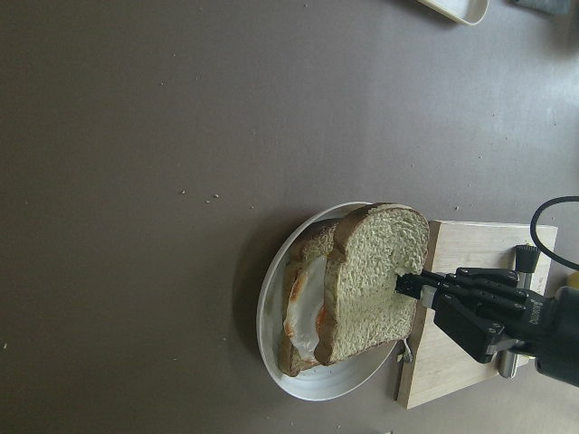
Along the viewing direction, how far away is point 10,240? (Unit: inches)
~10.1 in.
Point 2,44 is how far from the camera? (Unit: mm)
~238 mm.
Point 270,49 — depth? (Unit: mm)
~338 mm.
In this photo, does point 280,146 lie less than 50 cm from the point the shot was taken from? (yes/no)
Yes.
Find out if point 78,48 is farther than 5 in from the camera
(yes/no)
Yes.
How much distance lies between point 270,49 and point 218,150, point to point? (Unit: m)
~0.093 m.
